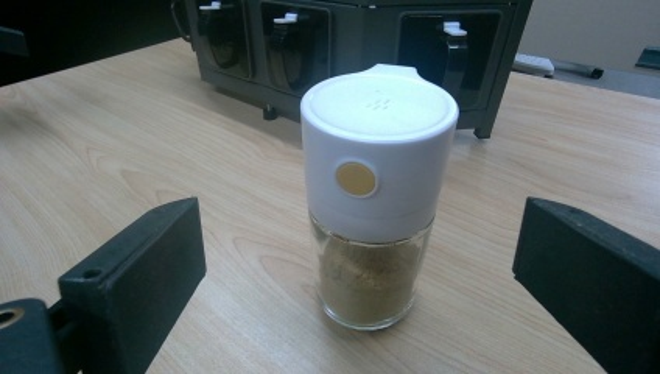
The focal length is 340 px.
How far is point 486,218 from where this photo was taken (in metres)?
0.274

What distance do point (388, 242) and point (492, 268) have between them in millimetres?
131

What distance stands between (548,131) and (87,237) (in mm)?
465

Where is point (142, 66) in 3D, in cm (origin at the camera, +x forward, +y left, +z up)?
(57.9, 32.2, 20.8)

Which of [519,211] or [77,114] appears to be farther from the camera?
[77,114]

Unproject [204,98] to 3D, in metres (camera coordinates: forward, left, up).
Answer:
(0.467, 0.172, 0.122)

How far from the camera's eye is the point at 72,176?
32.8 centimetres

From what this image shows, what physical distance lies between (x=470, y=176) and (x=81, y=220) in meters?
0.342

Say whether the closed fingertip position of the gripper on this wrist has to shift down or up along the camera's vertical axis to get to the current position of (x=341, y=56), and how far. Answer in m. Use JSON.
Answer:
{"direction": "up", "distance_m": 0.119}

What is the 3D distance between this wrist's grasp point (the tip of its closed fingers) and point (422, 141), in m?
0.033

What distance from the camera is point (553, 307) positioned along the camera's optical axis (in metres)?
0.085

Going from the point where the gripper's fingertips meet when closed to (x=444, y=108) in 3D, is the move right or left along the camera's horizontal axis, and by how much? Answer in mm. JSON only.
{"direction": "right", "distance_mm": 36}

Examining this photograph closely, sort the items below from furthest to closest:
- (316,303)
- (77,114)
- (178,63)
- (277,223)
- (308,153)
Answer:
(178,63)
(77,114)
(277,223)
(316,303)
(308,153)

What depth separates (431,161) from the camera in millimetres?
126

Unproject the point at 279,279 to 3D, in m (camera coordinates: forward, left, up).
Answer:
(0.232, 0.034, -0.063)

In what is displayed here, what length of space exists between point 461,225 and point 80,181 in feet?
1.147

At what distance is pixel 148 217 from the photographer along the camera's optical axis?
0.267 ft

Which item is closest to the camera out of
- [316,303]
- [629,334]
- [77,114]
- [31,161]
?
[629,334]

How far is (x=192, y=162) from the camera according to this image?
13.54 inches

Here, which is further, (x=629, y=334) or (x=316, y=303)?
(x=316, y=303)

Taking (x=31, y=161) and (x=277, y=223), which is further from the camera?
(x=31, y=161)

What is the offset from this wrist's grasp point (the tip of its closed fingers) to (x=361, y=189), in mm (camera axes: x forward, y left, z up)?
(16, -3, 6)

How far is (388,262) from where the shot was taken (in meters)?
0.153

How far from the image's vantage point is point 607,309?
0.071 m

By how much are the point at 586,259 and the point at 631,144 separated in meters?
0.394

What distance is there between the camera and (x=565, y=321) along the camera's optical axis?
0.081 metres

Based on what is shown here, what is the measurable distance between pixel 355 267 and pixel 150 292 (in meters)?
0.103
